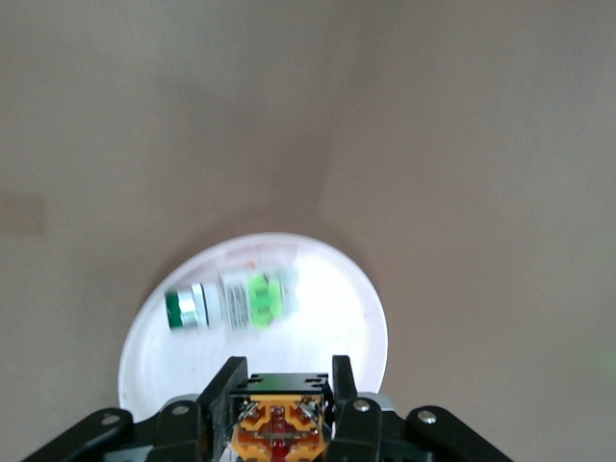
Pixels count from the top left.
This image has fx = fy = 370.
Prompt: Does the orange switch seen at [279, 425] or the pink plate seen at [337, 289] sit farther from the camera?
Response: pink plate

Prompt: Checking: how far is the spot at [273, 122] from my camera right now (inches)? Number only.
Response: 9.7

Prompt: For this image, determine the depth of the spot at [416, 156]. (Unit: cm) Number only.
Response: 29.0

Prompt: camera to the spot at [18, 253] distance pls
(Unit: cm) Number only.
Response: 20.5

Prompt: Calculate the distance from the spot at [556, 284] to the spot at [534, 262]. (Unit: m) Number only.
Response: 0.043

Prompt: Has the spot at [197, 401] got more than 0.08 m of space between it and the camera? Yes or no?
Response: yes

